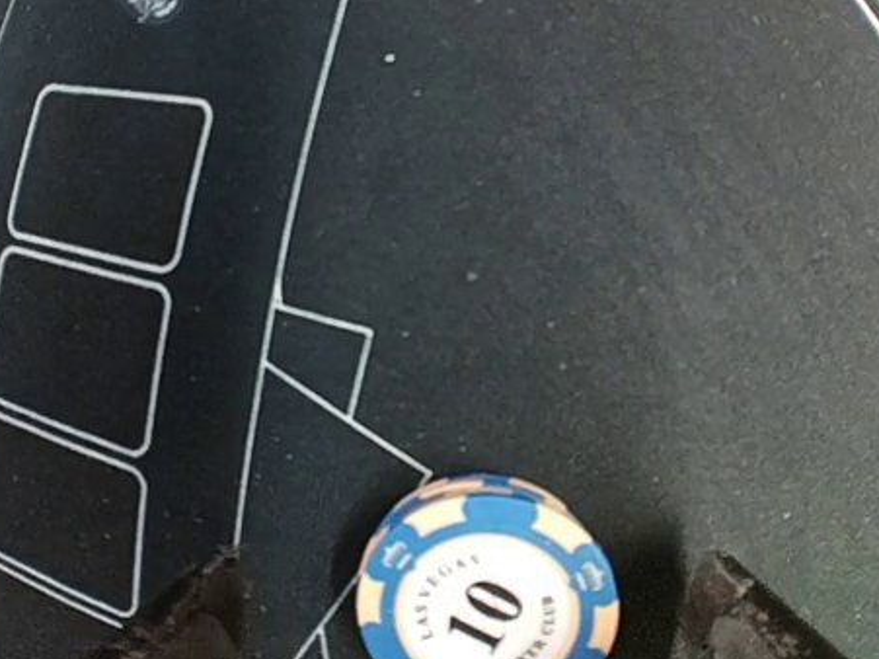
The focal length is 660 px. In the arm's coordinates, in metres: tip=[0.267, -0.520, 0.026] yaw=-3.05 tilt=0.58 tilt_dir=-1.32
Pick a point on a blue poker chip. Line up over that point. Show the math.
Blue poker chip: pixel (490, 587)
Where the gripper would land: (467, 593)
Error right in the picture ≈ 0.004 m
Error up in the picture ≈ 0.002 m
Picture right, in the arm's axes = (cos(yaw), sin(yaw)) = (cos(-3.05), sin(-3.05)) = (-0.996, -0.091)
Picture up, in the arm's axes = (-sin(yaw), cos(yaw)) = (0.091, -0.996)
Move = error right · picture right + error up · picture up = 0.004 · (-0.996, -0.091) + 0.002 · (0.091, -0.996) = (-0.004, -0.002) m
New position = tip + move = (0.267, -0.520) + (-0.004, -0.002) = (0.263, -0.522) m
Length of the move = √((-0.004)² + (-0.002)²) = 0.004 m
Lined up before moving (within 0.02 m)? 0.004 < 0.02, so yes
